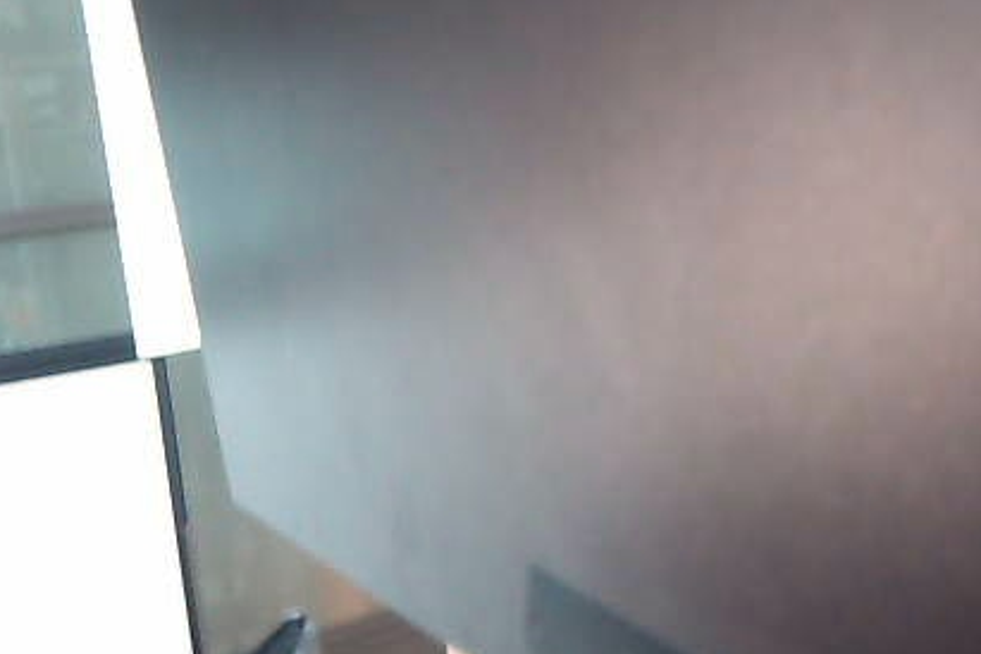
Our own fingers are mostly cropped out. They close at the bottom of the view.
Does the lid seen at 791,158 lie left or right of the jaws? right
